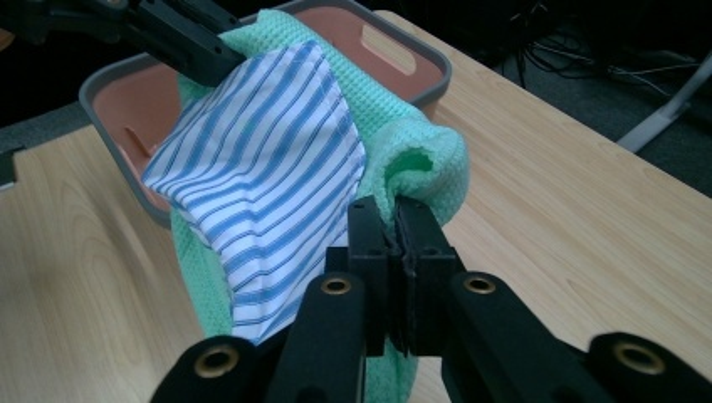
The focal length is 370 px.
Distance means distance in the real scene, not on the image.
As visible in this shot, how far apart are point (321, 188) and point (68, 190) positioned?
32.8cm

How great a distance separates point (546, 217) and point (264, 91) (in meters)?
0.29

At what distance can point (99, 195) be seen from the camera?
33.9 cm

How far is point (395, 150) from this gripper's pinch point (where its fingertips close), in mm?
24

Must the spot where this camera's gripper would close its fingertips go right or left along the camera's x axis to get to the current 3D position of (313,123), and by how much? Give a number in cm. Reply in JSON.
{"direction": "left", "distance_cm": 2.5}

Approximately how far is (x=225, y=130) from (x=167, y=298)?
194 mm

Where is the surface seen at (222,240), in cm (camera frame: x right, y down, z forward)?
(-4.7, 1.4, 12.8)

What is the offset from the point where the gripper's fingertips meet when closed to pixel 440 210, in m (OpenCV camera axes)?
(0.020, -0.003, 0.011)

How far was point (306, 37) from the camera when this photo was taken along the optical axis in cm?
13.5

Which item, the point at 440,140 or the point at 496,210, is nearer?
the point at 440,140

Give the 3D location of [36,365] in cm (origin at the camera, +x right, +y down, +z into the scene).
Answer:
(-22.2, 11.4, 25.2)

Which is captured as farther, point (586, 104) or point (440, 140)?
point (586, 104)

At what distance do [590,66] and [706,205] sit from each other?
158.6 centimetres

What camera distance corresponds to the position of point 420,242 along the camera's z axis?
81 millimetres

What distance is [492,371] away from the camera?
0.172 feet

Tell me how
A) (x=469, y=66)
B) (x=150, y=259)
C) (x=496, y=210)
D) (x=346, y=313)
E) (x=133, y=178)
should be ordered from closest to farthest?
(x=346, y=313) < (x=133, y=178) < (x=150, y=259) < (x=496, y=210) < (x=469, y=66)

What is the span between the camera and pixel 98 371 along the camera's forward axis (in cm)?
25.0

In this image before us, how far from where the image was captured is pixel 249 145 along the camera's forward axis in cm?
14.9

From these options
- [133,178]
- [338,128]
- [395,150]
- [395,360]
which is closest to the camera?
[395,360]

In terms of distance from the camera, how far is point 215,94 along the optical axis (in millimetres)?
149

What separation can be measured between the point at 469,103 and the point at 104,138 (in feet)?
1.19

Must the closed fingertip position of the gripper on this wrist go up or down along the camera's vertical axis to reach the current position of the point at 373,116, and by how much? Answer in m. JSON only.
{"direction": "up", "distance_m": 0.041}

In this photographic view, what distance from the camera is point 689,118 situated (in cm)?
144.1

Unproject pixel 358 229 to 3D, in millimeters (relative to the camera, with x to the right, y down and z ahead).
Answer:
(1, 7, 90)

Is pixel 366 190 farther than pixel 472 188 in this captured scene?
No

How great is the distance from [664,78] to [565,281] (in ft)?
5.91

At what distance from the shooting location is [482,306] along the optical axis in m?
0.06
